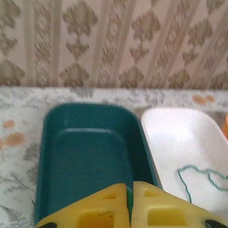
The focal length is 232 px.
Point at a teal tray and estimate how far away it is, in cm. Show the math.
Position in the image: (88, 164)
Opposite edges: (38, 167), (144, 134)
Apparent size = √((144 - 38)² + (167 - 134)²) = 111 px
Real size ≈ 17.4 cm
Distance from the camera = focal length · real size / apparent size = 232 · 17.4 / 111 = 36.4 cm
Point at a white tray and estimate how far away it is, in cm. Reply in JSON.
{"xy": [165, 128], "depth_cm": 49.2}
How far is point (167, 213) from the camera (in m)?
0.072
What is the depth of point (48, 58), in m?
0.493
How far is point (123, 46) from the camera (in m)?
0.518
